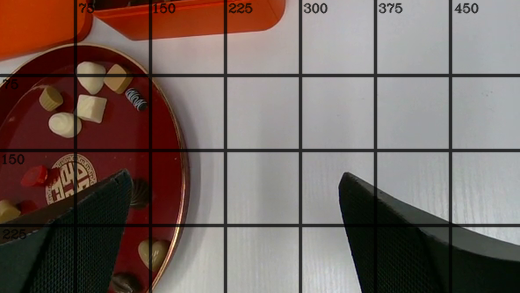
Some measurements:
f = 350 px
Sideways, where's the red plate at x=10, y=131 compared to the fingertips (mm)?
Something like 275 millimetres left.
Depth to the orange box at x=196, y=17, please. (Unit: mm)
305 millimetres from the camera.
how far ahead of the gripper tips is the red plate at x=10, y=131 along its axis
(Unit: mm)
About 188 millimetres.
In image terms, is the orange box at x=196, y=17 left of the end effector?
Yes.
